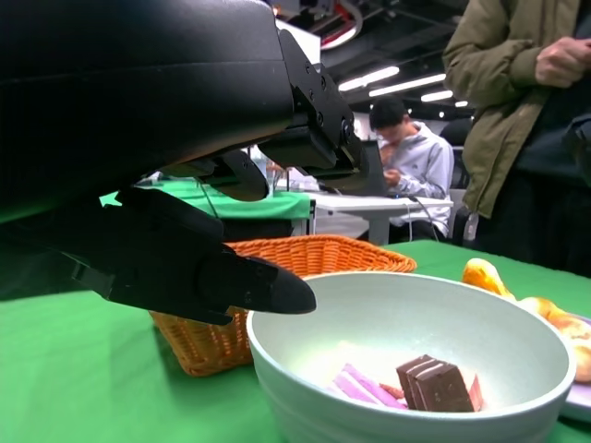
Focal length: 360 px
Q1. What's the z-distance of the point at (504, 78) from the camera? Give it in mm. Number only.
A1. 726

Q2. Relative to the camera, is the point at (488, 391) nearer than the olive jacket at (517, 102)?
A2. yes

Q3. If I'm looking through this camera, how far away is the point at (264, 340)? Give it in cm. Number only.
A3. 26

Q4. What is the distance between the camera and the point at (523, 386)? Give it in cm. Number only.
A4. 24

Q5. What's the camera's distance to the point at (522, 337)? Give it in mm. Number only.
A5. 255

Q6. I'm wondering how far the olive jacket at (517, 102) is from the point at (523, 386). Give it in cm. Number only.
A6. 70

